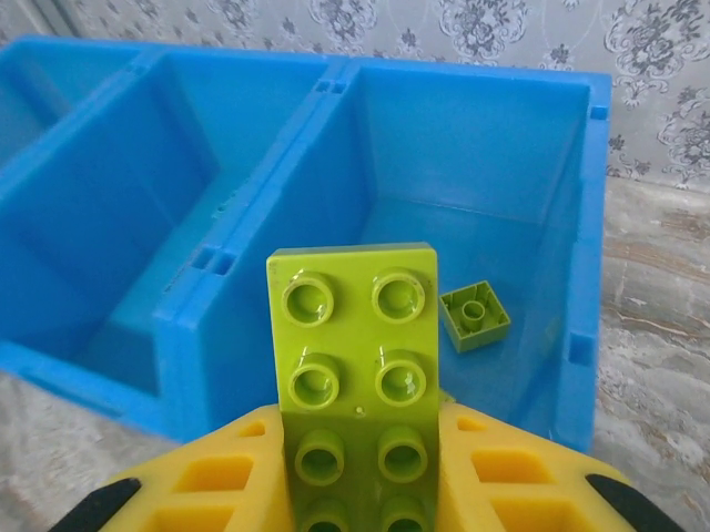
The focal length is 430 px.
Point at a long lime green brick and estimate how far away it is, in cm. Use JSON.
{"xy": [353, 309], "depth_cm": 8.0}
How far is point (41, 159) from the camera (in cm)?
25.2
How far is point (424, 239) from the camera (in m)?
0.319
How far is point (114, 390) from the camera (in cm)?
21.9
